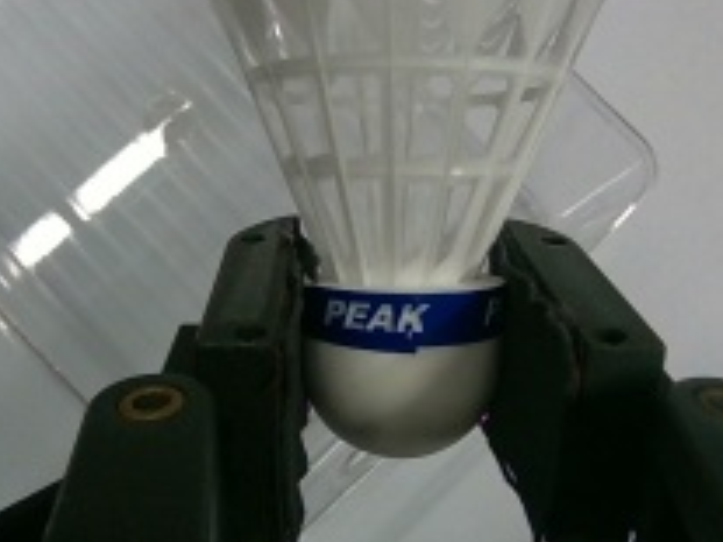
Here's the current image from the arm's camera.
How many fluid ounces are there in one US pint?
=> One US pint contains 16 US fluid ounces.
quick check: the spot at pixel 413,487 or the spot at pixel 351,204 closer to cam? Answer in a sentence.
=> For the spot at pixel 413,487 versus the spot at pixel 351,204, closer to the camera is the spot at pixel 351,204.
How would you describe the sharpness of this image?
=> The image is somewhat soft and grainy, with limited fine detail.
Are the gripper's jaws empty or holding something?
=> Holding something
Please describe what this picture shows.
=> A dark two-fingered gripper holds a white plastic shuttlecock with a blue band reading "PEAK" above a clear plastic object on a pale surface.
